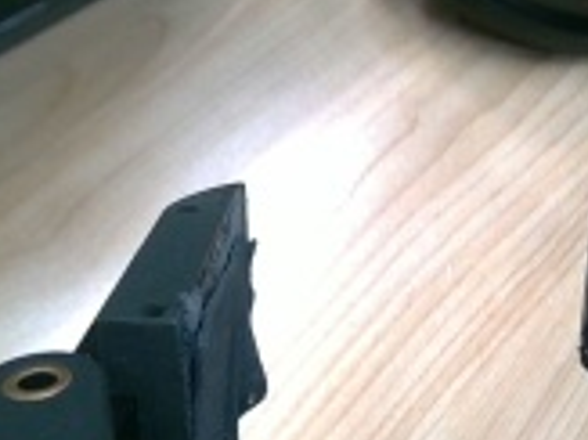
camera range to point (506, 308): 27.8cm.
camera range to point (294, 412): 23.9cm.
camera range to point (456, 95): 32.2cm.
